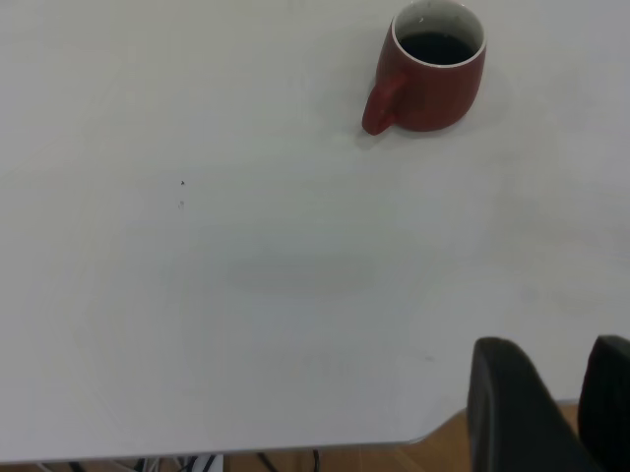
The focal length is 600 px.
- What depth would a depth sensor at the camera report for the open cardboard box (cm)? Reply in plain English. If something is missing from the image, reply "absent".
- absent
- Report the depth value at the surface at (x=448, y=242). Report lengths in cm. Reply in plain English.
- The distance from the camera to the surface at (x=448, y=242) is 52.2 centimeters.
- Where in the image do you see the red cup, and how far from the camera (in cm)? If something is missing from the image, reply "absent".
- (x=433, y=74), 49.8 centimeters
